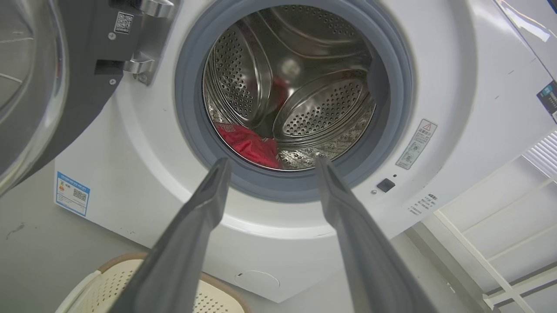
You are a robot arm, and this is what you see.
What is the depth value of the point at (x=474, y=211) in cm? Leave out the unit. 156.5
Say which is more distant from the camera: the point at (x=363, y=195) or the point at (x=437, y=30). point at (x=363, y=195)
camera to the point at (x=399, y=93) distance pls
Use cm. Leave out the unit. 28.6
